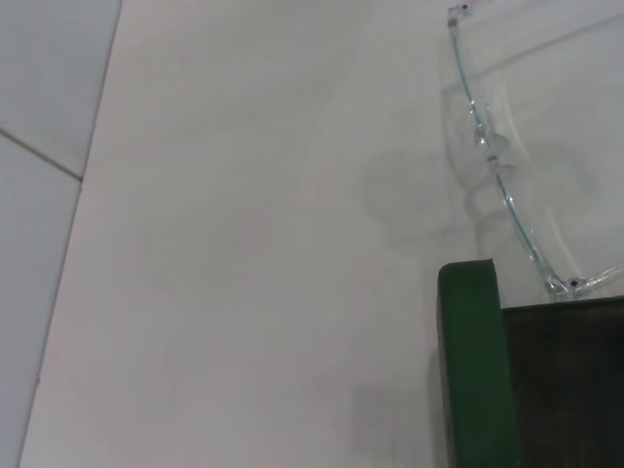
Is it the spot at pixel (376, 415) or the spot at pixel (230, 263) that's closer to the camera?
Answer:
the spot at pixel (376, 415)
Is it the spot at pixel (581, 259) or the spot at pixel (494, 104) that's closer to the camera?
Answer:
the spot at pixel (581, 259)
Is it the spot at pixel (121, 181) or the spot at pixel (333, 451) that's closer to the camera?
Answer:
the spot at pixel (333, 451)
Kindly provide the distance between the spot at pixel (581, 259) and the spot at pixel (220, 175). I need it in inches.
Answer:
about 8 inches
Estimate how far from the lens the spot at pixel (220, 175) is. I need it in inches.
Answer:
about 14 inches
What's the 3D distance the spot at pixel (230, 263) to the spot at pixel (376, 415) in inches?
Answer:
about 5 inches
